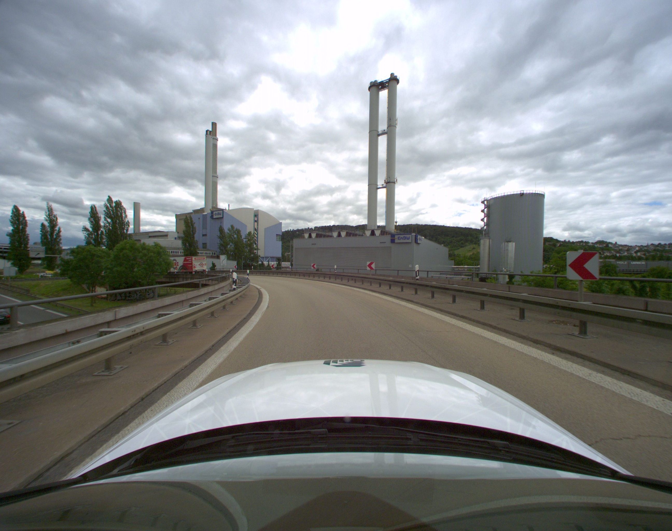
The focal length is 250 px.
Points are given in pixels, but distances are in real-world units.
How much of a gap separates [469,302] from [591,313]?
3627mm

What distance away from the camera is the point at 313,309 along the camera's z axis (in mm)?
8901

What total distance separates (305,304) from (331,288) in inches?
242

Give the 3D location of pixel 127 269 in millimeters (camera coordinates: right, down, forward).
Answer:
(-28823, 717, 33919)

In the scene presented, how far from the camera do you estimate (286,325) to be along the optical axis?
21.6 ft

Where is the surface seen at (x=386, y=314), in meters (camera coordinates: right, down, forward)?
(1.33, 1.46, 7.28)

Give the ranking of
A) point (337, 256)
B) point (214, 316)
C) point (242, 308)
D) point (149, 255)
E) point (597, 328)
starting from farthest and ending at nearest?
1. point (337, 256)
2. point (149, 255)
3. point (242, 308)
4. point (214, 316)
5. point (597, 328)

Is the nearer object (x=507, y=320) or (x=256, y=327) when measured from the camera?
(x=507, y=320)

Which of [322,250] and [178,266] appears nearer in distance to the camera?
[178,266]

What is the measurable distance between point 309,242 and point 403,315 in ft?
221

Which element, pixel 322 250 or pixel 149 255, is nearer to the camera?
pixel 149 255

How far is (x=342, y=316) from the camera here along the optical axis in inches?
292

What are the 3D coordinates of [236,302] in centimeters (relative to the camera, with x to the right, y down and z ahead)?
(-438, 161, 1061)

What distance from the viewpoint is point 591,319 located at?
4.09m

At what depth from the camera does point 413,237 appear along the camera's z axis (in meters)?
58.1

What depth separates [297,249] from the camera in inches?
2970

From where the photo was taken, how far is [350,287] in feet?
52.6

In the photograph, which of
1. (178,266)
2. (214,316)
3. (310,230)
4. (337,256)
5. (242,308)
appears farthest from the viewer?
(310,230)

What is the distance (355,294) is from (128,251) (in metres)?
34.9

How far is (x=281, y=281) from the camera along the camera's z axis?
26.2m

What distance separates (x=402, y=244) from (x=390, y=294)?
49843mm

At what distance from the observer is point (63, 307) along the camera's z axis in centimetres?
3314

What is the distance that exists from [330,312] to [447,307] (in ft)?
11.9
